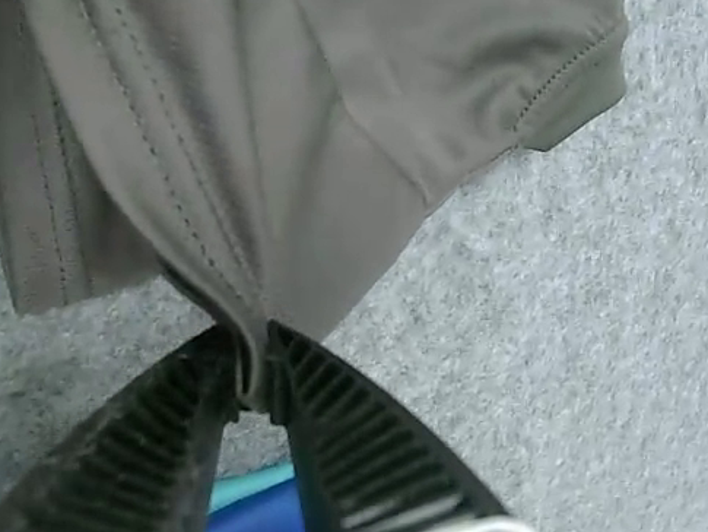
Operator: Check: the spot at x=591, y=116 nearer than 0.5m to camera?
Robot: yes
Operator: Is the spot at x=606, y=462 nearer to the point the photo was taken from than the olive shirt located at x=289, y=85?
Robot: no
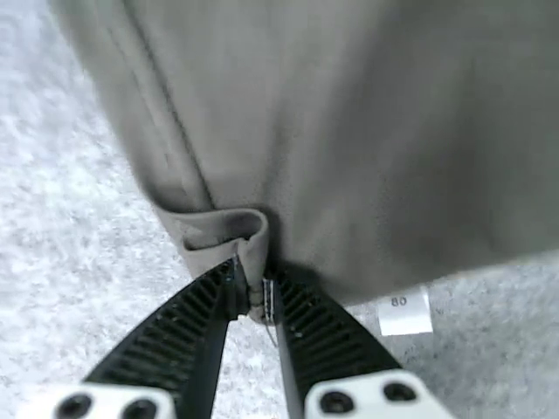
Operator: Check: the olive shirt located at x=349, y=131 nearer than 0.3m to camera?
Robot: yes
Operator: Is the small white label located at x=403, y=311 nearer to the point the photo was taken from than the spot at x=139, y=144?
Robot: no
